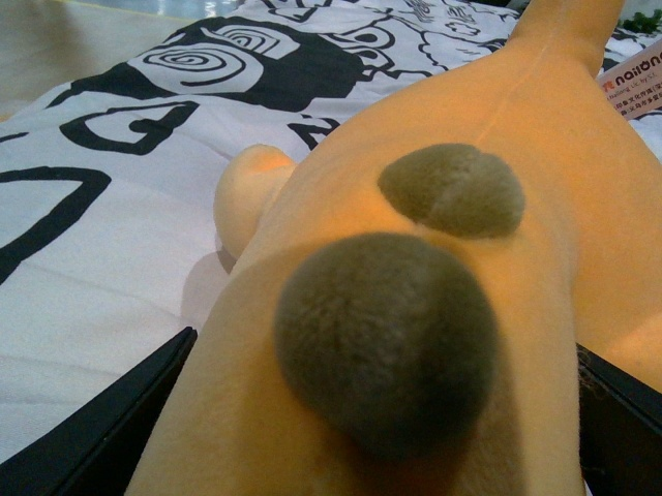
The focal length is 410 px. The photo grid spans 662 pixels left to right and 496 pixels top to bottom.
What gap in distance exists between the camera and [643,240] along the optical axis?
116 mm

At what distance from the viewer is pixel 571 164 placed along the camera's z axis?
0.374ft

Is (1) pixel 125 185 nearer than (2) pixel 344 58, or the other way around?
(1) pixel 125 185

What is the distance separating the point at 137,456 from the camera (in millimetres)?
75

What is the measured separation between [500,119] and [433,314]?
7.1cm

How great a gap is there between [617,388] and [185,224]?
174 millimetres

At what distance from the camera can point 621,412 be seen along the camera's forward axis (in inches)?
2.89

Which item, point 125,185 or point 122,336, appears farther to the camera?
point 125,185

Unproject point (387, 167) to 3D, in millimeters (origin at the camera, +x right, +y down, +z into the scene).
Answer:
(11, -16, 80)

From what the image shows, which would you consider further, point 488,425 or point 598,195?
point 598,195

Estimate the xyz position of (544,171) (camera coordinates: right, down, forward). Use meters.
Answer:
(0.055, -0.021, 0.105)

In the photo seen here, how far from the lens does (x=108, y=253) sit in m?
0.172

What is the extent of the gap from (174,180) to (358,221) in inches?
6.75

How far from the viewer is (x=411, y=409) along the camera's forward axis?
0.193 feet

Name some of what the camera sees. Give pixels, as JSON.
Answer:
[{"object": "white tag", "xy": [633, 78]}]

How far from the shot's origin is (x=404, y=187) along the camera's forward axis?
0.073 meters

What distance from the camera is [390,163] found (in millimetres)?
81

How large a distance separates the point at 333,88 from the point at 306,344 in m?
0.396
